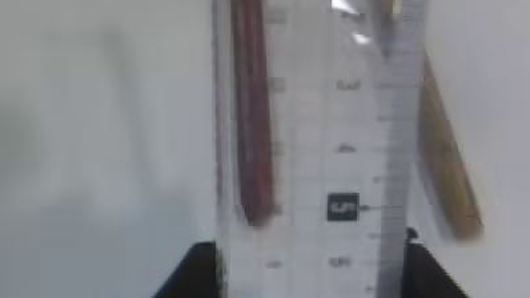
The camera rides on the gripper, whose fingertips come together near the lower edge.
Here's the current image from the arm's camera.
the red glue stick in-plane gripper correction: 1.0 cm left, then 4.0 cm up.
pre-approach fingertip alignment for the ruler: 0.2 cm right, then 4.1 cm up.
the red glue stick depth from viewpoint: 10.4 cm.
